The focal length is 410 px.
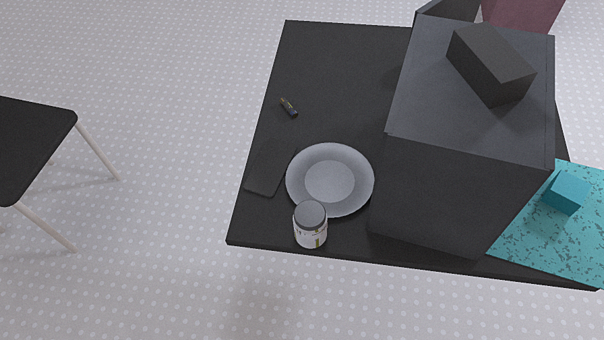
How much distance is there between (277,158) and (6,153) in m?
1.16

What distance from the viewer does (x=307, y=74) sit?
1145mm

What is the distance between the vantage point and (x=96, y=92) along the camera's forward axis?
2.33 metres

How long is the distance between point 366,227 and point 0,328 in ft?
5.25

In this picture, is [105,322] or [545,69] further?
[105,322]

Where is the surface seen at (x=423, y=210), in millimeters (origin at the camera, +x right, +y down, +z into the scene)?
(217, 71, 739)

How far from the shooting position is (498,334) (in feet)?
5.05

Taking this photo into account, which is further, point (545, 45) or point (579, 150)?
point (579, 150)

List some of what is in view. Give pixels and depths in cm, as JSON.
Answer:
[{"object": "plate", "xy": [330, 178], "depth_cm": 94.9}, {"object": "battery", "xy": [288, 108], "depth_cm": 105.5}, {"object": "jar", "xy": [310, 223], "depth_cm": 78.5}, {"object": "box", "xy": [489, 65], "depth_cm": 60.0}]

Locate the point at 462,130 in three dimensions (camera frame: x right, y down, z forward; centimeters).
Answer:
(23.3, -5.7, 60.4)

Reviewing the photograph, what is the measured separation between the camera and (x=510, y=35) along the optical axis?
71.4 centimetres

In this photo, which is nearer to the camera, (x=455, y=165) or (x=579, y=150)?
(x=455, y=165)

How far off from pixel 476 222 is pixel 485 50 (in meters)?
0.29

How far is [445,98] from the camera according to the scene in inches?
25.21

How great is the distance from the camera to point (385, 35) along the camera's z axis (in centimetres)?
122.2

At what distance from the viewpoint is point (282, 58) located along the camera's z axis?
1185mm

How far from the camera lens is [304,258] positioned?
1735 millimetres

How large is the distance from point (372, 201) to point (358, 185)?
154mm
